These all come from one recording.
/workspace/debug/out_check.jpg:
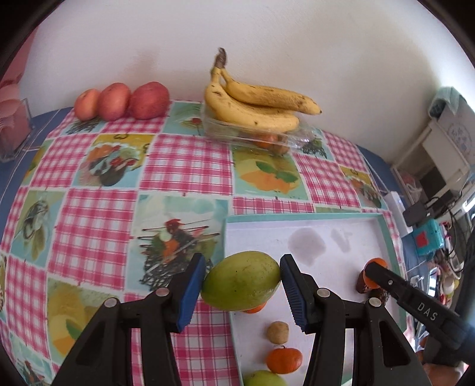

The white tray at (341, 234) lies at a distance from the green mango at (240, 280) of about 21.6 cm.
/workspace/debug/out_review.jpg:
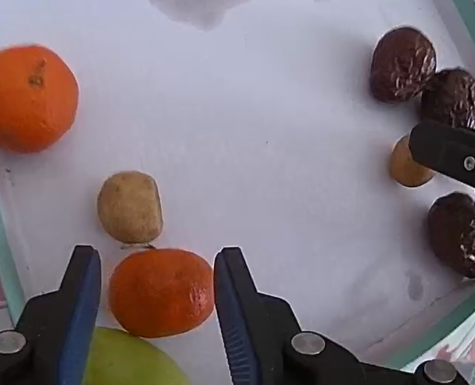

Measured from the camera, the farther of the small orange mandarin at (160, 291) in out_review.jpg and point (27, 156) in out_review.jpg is point (27, 156) in out_review.jpg.
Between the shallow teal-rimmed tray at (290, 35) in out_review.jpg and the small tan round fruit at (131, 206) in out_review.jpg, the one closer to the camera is the small tan round fruit.
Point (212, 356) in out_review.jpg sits 17.0 cm from the camera.
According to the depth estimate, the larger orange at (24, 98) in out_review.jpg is 13.0 cm from the camera.
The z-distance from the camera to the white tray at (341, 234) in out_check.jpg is 25.0 cm.
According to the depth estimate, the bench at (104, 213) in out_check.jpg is 18.0 cm from the camera.
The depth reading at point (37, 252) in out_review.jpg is 15.2 cm.
